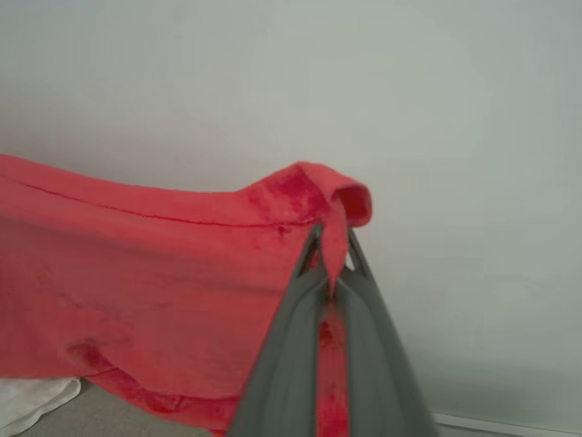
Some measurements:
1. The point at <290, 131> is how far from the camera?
Approx. 23.4 cm.
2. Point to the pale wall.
<516, 121>
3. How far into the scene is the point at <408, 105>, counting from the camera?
Approx. 20.2 cm.
